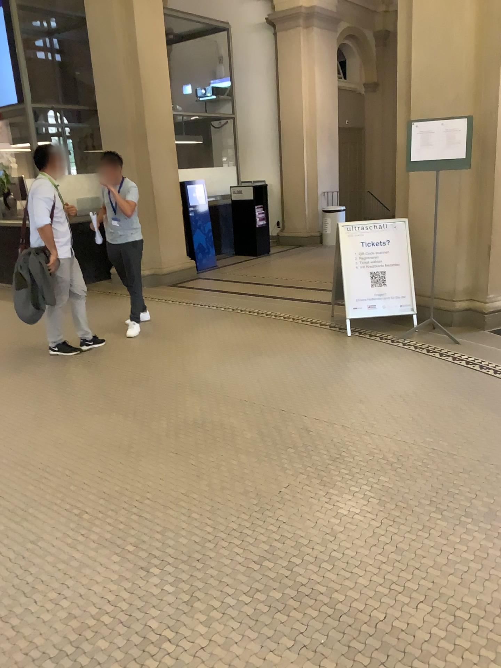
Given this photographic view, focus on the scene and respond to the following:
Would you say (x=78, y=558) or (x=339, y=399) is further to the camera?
(x=339, y=399)

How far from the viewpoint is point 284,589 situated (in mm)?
2074

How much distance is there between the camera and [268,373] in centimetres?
427

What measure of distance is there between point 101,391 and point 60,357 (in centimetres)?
102

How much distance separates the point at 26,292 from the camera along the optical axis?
15.1ft

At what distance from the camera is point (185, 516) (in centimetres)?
255

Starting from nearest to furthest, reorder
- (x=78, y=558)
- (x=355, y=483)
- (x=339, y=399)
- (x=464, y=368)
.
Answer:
(x=78, y=558) < (x=355, y=483) < (x=339, y=399) < (x=464, y=368)

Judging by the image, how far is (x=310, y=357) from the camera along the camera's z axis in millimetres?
4574

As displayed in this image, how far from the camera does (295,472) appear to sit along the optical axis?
288cm

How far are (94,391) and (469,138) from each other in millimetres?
3535

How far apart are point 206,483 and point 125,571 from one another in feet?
2.25

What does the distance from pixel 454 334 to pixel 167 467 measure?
3.01 m

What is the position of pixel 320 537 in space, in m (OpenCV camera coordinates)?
(0.29, 0.87, 2.36)

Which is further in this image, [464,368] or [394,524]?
[464,368]

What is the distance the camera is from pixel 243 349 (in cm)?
483

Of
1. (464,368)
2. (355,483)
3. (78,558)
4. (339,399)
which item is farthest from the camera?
(464,368)

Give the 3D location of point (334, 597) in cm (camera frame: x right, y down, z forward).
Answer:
(30, 97, 202)

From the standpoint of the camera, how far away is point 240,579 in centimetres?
214

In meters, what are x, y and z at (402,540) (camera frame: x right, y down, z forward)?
(0.62, 0.86, 2.31)

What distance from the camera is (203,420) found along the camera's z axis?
353 cm

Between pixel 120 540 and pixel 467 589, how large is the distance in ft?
4.62

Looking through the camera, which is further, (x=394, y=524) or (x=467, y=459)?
(x=467, y=459)

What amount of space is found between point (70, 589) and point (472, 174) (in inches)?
166
